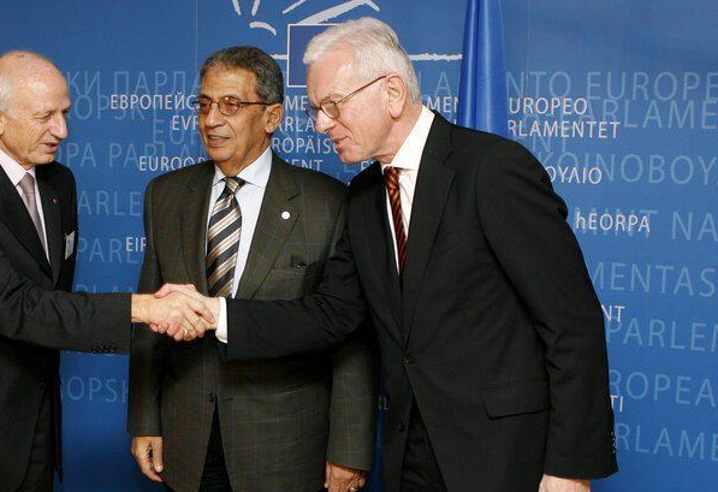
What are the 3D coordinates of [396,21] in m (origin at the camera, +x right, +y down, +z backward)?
(0.14, -0.85, -2.81)

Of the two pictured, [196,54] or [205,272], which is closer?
[205,272]

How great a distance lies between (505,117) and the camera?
100 inches

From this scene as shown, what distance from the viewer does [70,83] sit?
126 inches

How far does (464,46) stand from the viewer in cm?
258

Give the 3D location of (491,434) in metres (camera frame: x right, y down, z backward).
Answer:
(0.29, 0.42, -1.66)

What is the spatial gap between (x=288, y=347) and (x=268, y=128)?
66 cm

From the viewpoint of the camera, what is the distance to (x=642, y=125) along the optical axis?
2628 mm

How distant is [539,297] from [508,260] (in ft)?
0.34

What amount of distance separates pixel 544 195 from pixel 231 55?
1.06m

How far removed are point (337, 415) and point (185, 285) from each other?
1.84ft

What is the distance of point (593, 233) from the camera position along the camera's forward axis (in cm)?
270

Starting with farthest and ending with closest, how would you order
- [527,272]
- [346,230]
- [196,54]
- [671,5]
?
[196,54] → [671,5] → [346,230] → [527,272]

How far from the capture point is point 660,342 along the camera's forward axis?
2667 millimetres

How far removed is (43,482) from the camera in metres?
2.29

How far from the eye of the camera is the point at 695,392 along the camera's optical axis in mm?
2649

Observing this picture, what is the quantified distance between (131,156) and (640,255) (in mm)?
2052

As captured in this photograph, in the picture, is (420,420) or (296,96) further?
(296,96)

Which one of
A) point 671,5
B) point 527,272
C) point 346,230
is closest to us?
point 527,272

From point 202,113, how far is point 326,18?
0.91 meters

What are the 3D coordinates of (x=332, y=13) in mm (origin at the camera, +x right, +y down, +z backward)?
(-102, -897, -2878)

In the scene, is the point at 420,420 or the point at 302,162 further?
the point at 302,162

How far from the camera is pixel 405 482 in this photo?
1.85 meters
